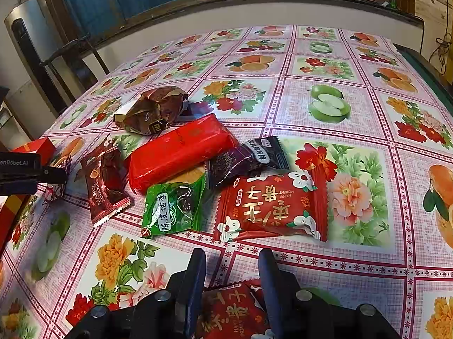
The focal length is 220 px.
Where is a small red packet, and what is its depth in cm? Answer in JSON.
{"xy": [288, 204], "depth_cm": 12.6}
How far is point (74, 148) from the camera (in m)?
0.275
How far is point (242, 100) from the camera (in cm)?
24.0
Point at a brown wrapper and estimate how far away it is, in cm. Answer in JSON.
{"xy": [158, 107], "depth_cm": 21.1}
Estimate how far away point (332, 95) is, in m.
0.222
